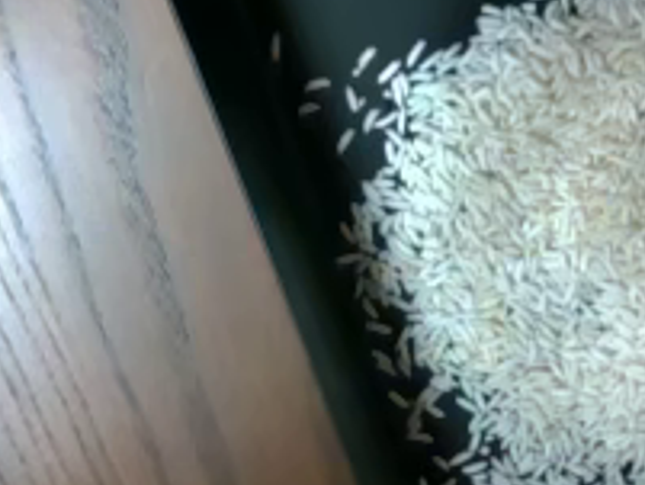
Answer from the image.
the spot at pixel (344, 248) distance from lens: 0.255 m
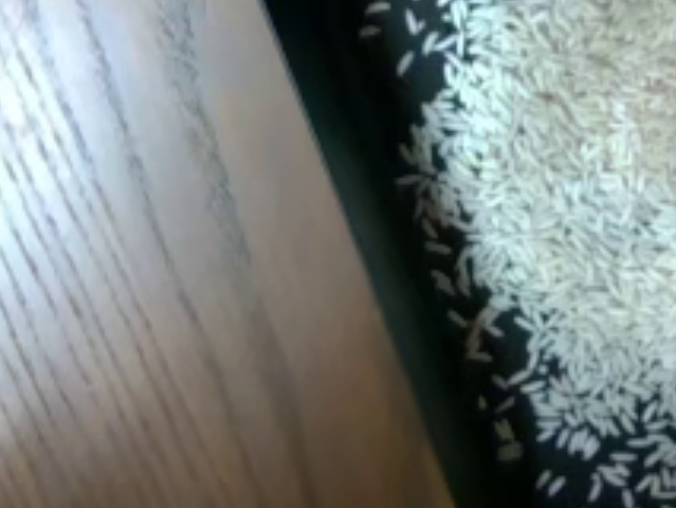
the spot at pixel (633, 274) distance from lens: 0.261 m
